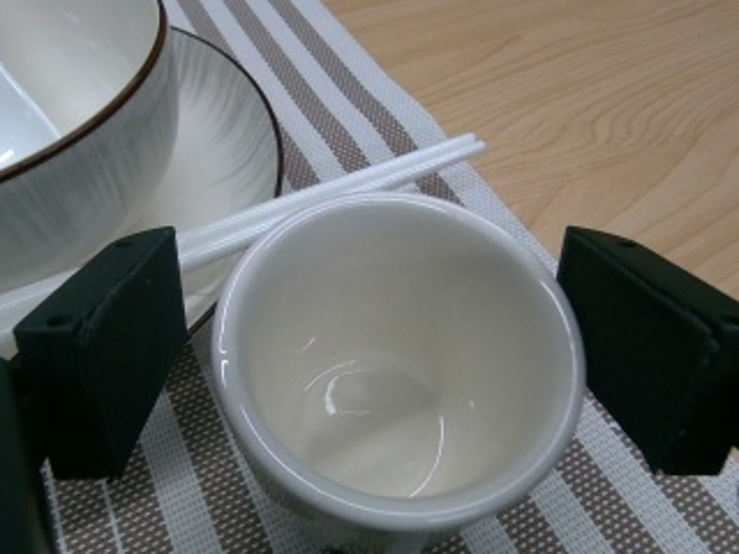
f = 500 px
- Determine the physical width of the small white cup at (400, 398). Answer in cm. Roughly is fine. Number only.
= 6
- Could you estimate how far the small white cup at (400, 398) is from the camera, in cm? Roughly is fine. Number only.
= 12
